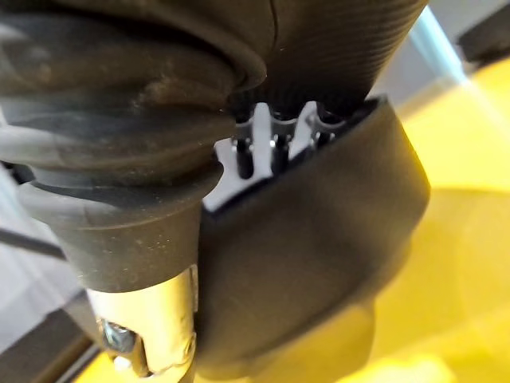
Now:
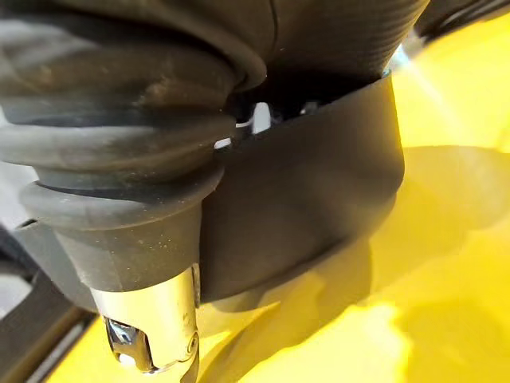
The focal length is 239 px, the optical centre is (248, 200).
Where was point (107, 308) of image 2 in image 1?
on the gripper
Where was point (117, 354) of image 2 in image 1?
on the gripper
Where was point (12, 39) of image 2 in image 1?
on the gripper
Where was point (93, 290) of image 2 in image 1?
on the gripper
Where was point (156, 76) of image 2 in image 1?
on the gripper
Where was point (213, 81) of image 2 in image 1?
on the gripper
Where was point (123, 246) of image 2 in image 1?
on the gripper
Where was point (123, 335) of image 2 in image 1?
on the gripper
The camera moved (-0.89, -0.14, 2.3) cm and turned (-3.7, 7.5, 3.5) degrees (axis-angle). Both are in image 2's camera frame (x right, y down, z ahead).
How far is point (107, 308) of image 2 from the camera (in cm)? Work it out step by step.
Same point in image 1: it moves with the camera, so can't triangulate
Depth ≈ 6.5 cm
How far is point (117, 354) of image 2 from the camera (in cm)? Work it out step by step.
Same point in image 1: it moves with the camera, so can't triangulate
Depth ≈ 7.2 cm
